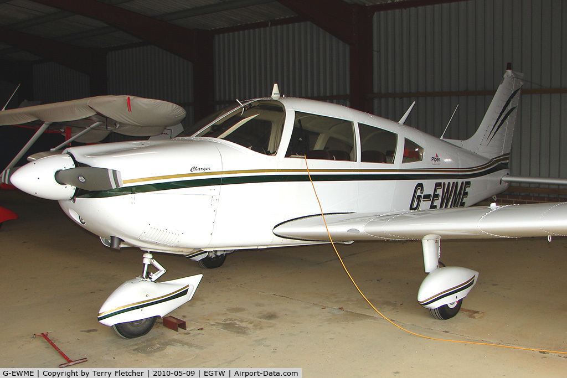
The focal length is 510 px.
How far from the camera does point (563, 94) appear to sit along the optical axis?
9.08 metres

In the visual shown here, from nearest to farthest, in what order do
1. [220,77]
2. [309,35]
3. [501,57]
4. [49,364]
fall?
[49,364] < [501,57] < [309,35] < [220,77]

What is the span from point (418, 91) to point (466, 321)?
720 centimetres

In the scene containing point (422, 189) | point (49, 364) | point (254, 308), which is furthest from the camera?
point (422, 189)

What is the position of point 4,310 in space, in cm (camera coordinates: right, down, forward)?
(-247, 107, 454)

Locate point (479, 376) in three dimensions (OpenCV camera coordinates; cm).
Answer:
(121, 116, 317)

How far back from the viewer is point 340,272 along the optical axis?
18.8ft

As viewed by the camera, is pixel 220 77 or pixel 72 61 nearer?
pixel 220 77

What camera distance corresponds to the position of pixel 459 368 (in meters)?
3.29

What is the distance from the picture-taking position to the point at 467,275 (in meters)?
4.43

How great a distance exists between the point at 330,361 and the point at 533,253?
4.40 metres

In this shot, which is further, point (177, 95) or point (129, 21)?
point (177, 95)

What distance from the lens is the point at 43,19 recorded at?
1445cm

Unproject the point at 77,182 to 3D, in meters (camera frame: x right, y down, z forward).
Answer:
(-1.43, -0.04, 3.56)

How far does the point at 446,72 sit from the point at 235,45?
5.82 metres

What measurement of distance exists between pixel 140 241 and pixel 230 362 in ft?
3.88

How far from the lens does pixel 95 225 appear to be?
3.78m

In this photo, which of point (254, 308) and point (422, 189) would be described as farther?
point (422, 189)

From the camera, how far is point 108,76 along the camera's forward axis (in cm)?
1761

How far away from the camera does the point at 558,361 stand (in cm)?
338

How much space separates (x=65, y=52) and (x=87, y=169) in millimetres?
15457

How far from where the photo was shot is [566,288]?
16.6ft

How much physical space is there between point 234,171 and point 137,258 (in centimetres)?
292
